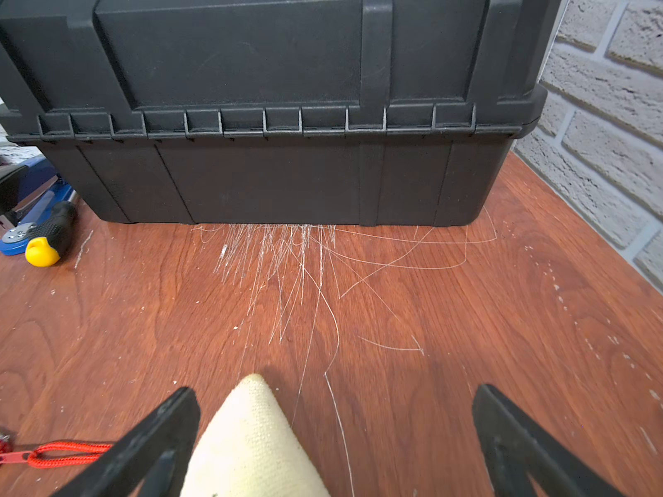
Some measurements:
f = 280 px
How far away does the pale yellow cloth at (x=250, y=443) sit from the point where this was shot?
6 in
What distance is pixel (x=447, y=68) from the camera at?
7 in
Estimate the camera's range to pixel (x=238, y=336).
8 in
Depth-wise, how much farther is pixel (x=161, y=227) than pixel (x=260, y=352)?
4 in
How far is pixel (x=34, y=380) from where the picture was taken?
8 in
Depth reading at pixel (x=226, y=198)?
10 in
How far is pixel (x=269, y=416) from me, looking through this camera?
6 in
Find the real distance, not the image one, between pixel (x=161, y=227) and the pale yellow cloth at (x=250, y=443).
9 in
